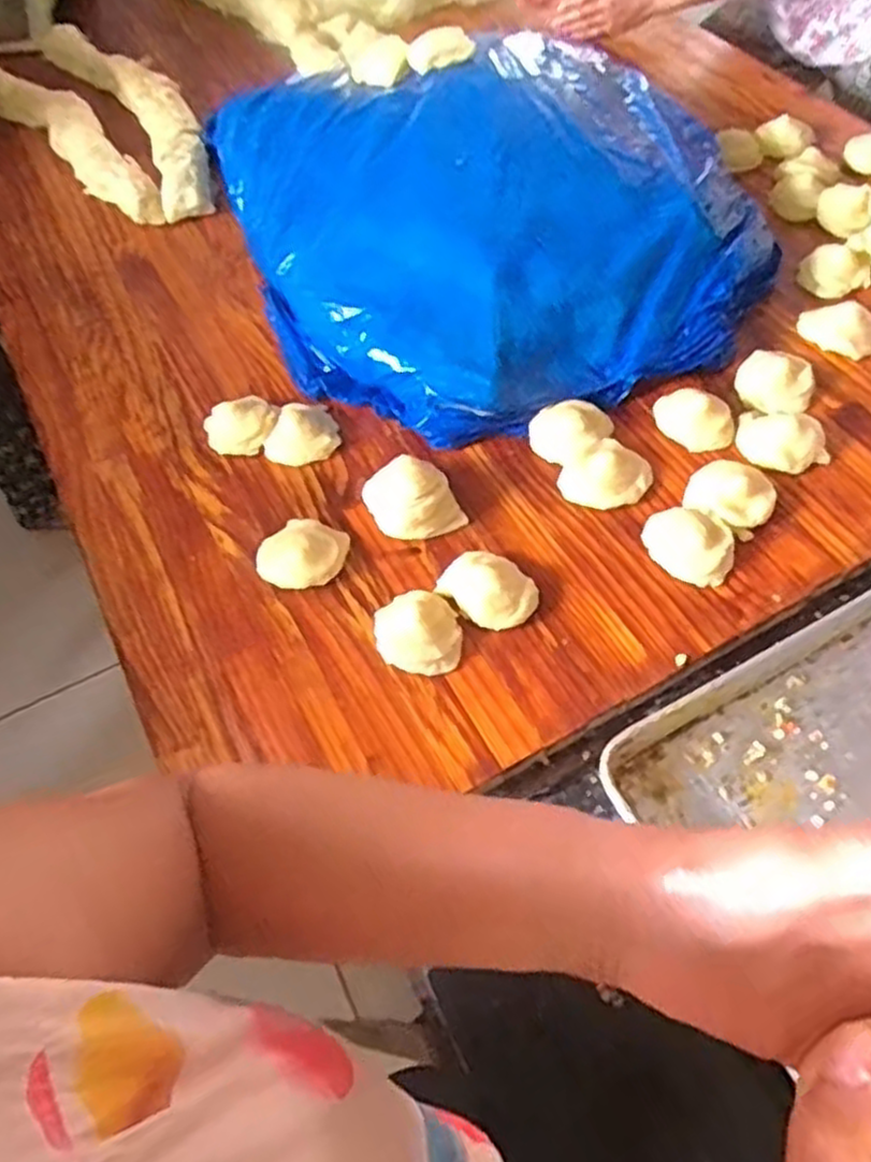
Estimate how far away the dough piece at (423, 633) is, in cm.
74.1
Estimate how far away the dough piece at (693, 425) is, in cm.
86.2
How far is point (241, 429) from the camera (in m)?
0.88
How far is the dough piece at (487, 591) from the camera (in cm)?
76.0
